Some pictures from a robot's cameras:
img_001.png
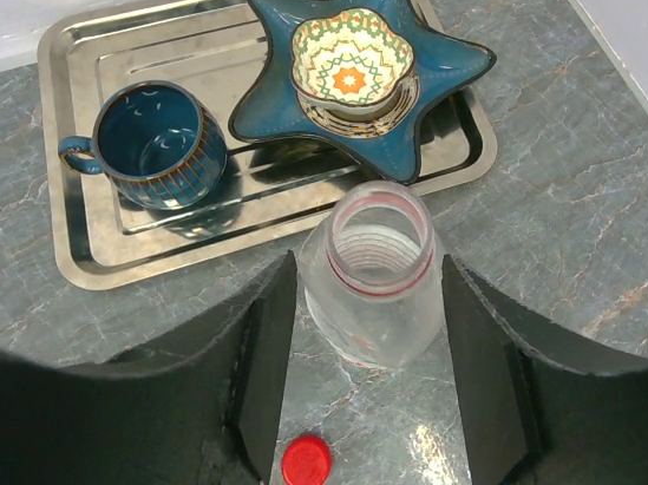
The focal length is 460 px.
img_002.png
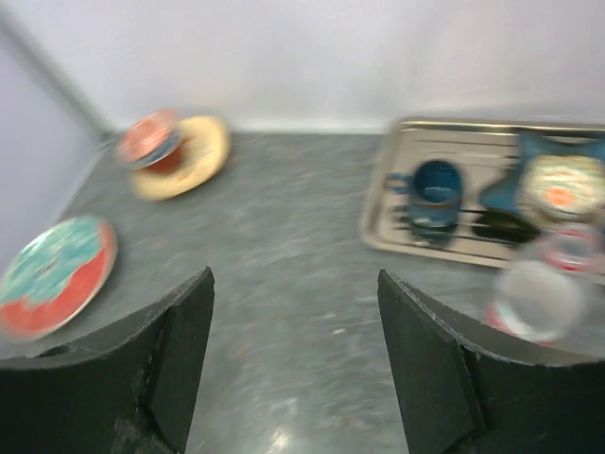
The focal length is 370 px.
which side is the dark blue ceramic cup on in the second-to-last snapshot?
left
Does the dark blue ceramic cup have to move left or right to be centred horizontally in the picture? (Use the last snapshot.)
left
